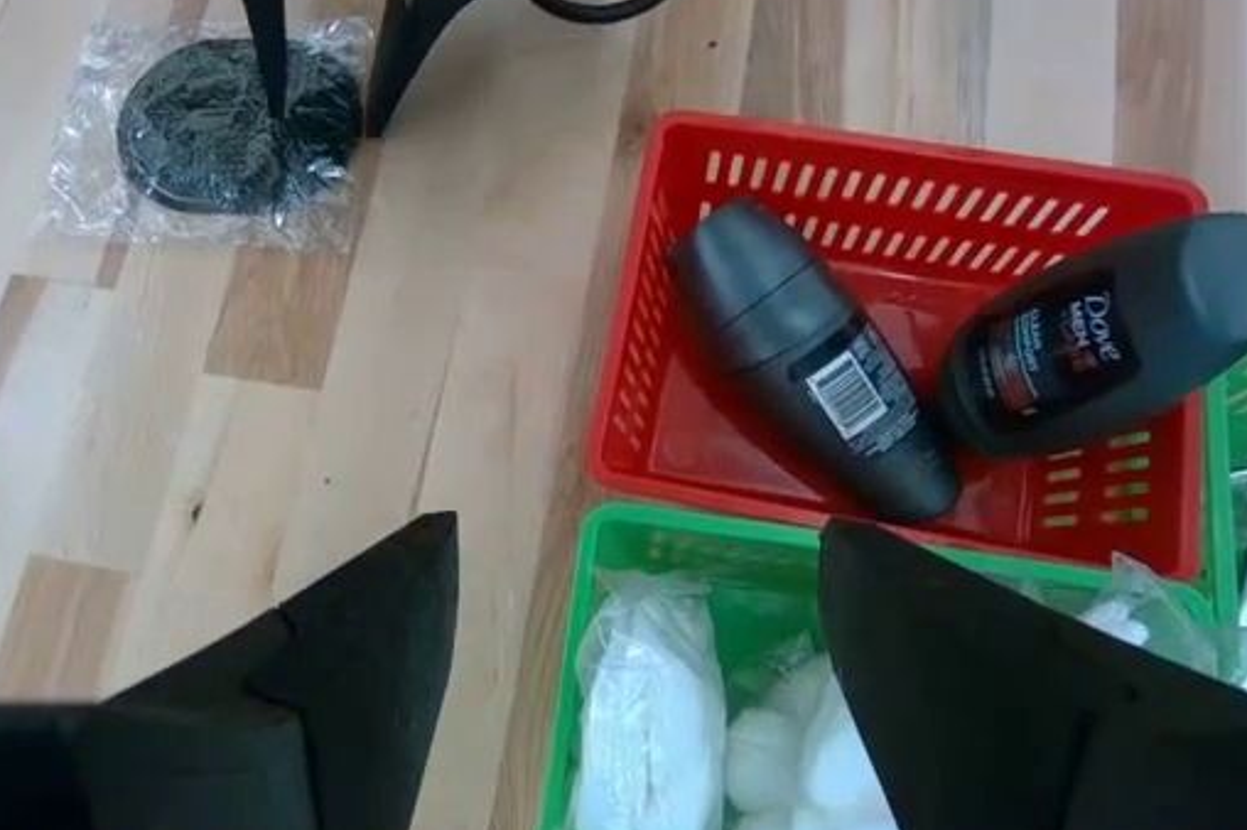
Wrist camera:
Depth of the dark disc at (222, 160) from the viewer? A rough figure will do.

298 mm.

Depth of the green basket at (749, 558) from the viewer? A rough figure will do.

216 mm.

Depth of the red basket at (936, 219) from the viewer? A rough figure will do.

246 mm.

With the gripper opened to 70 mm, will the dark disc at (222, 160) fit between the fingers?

No.

